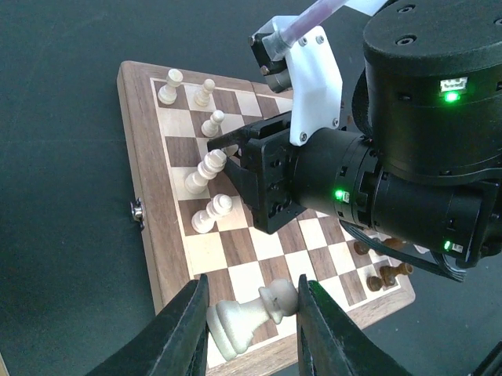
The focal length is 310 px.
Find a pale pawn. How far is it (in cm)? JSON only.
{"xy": [168, 94], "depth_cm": 27.7}
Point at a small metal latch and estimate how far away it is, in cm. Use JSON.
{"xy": [138, 213], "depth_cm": 23.6}
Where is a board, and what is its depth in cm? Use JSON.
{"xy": [239, 258], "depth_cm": 25.7}
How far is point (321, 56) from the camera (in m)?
0.192
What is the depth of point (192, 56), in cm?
36.4
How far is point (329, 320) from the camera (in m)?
0.065
